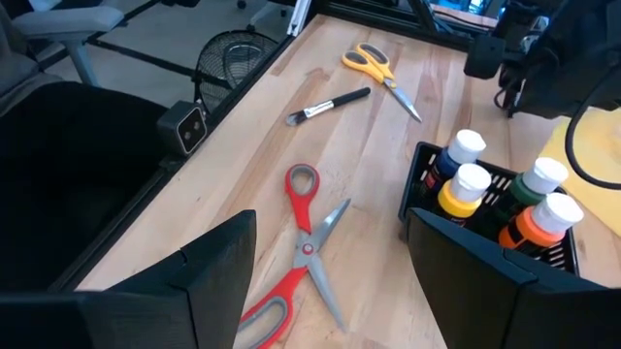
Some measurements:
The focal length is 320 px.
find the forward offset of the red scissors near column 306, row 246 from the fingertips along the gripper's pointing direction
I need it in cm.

around 16.8 cm

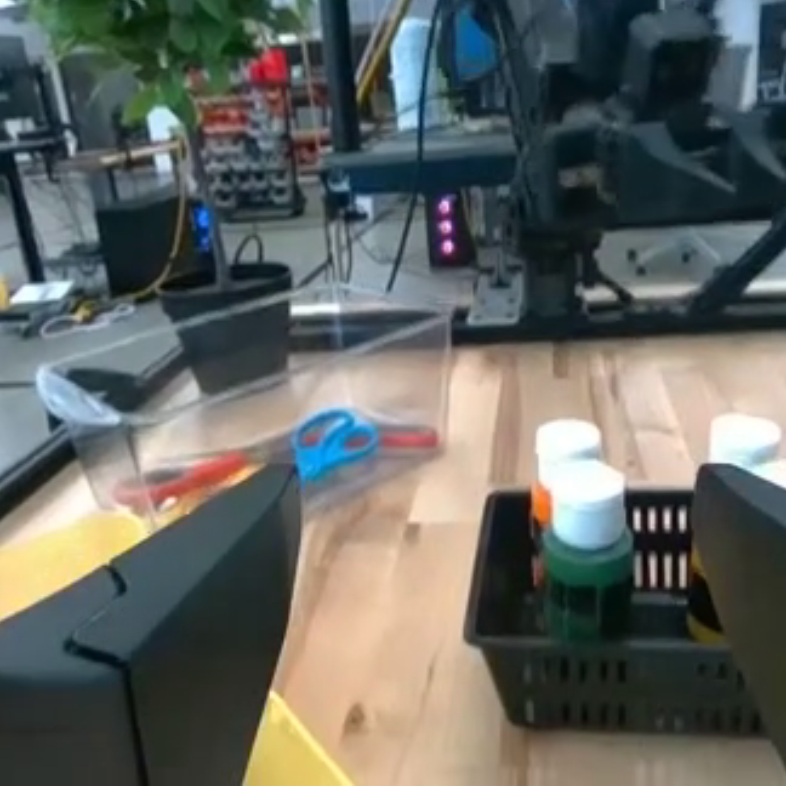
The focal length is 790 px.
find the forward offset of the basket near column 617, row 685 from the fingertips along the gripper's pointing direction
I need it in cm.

around 13.1 cm

